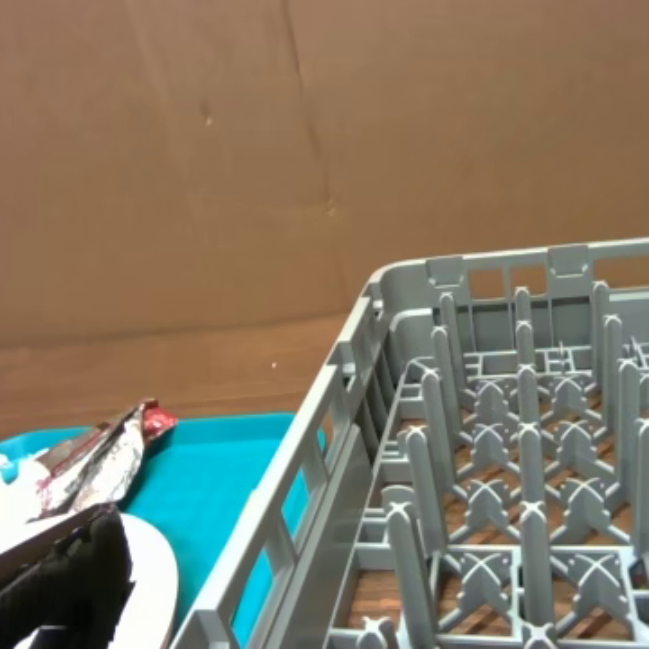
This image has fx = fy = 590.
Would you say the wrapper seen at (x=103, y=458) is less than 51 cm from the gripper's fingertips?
yep
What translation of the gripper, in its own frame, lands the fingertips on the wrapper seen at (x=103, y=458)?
left 21.0 cm, down 18.2 cm, forward 25.4 cm
